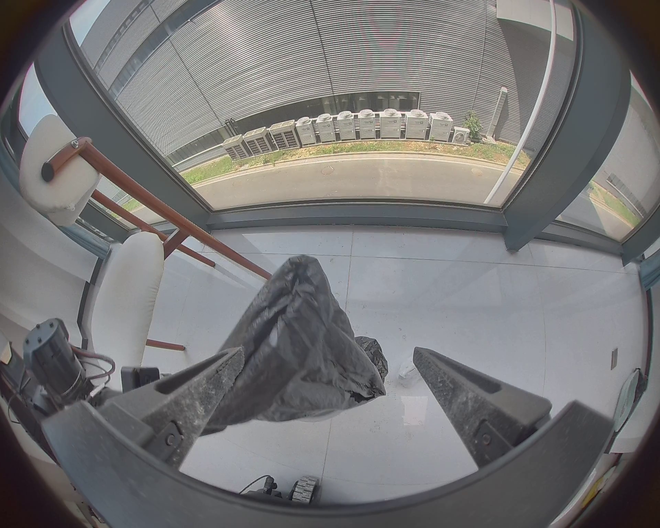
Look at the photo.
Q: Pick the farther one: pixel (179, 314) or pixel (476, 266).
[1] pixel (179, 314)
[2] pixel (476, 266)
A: [1]
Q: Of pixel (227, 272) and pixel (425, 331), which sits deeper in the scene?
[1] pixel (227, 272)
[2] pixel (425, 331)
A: [1]
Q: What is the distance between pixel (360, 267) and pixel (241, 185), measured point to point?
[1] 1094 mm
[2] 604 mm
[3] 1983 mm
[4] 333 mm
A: [2]
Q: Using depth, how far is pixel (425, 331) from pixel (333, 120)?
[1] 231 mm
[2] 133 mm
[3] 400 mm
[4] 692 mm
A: [4]
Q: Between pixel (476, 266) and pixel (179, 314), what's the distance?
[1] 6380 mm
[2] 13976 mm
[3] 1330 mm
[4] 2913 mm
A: [3]
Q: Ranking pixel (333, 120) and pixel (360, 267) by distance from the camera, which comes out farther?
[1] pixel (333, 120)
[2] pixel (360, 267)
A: [2]
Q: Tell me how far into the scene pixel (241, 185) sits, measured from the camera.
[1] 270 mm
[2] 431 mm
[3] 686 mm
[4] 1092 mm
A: [3]
